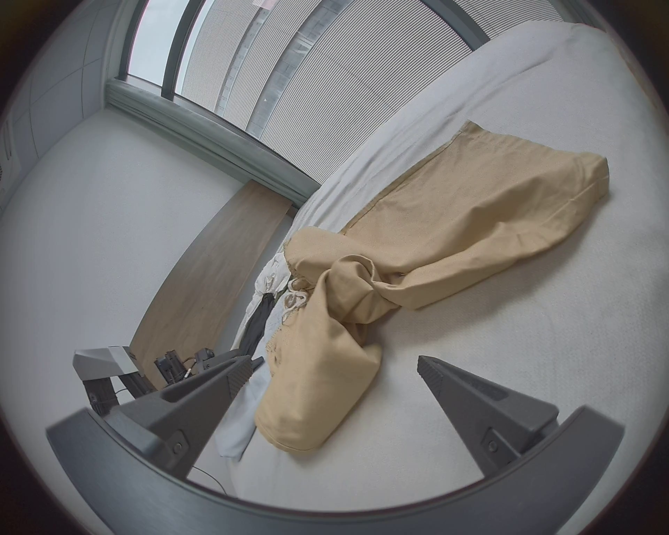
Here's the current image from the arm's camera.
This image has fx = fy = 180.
In this image, which is closer: the surface at (337, 362) or the surface at (265, 230)?
=> Going with the surface at (337, 362).
Which one's nearer, the surface at (465, 249) or the surface at (229, 208)?
=> The surface at (465, 249) is closest.
what depth is the surface at (284, 273) at
=> Depth: 514 millimetres.
Based on this photo, what's the distance between the surface at (465, 249) and the surface at (284, 273)?
=> Looks like 466 millimetres.
dist the surface at (265, 230) to the surface at (273, 194)?
=> 359 millimetres
What's the distance from my viewpoint to the surface at (273, 194)?
=> I'd estimate 1333 millimetres.
How far does the surface at (283, 176) lie from the point of view of this shot?
=> Roughly 1194 millimetres from the viewpoint.
